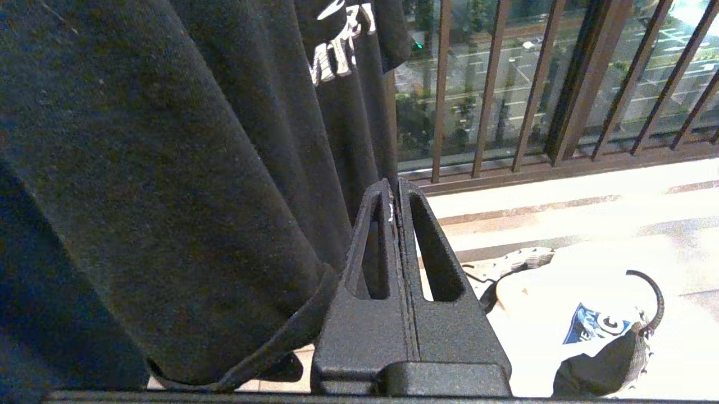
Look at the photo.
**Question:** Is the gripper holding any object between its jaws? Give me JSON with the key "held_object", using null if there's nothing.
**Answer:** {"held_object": null}

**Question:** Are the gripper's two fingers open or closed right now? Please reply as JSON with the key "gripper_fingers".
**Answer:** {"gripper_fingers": "closed"}

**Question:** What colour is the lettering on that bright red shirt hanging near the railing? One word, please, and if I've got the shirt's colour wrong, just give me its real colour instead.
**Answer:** Black

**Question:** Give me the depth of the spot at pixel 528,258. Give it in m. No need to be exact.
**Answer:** 0.92 m

